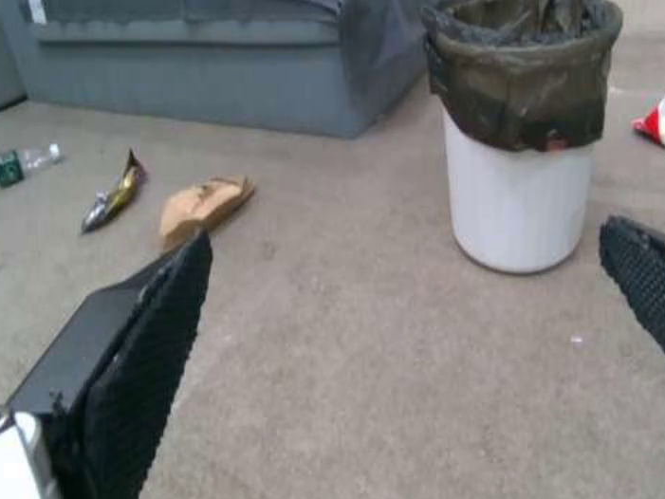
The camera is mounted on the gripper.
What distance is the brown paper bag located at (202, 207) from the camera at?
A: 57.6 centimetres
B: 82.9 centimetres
B
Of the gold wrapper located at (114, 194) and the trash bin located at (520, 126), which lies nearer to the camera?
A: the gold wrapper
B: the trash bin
B
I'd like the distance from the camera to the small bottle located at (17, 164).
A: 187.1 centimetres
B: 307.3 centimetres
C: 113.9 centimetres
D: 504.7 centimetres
C
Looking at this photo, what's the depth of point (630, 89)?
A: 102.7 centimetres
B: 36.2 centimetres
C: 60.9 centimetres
A
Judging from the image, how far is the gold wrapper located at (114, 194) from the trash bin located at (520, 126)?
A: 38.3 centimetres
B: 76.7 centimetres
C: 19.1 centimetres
B
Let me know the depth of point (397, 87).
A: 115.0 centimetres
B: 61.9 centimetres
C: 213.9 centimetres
A
